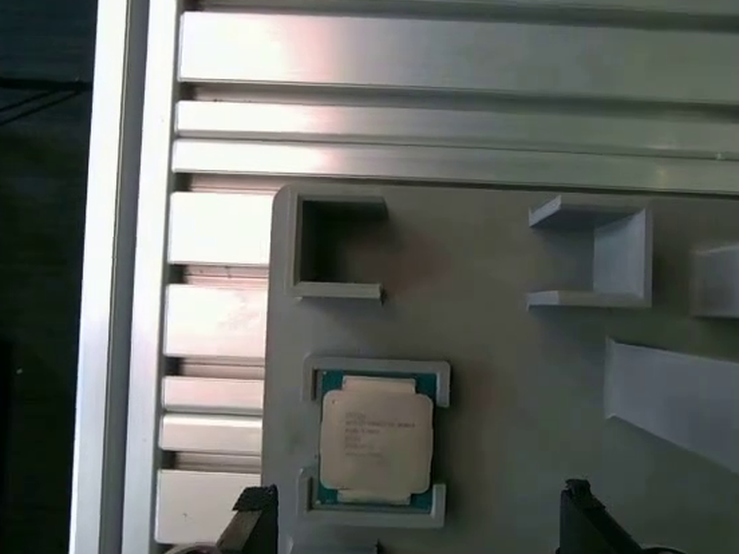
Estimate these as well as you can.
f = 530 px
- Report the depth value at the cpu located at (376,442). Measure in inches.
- 8.0 inches
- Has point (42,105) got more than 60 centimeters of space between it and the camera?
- yes
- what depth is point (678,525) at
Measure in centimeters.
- 21.2 centimeters
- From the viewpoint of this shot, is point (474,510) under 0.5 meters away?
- yes
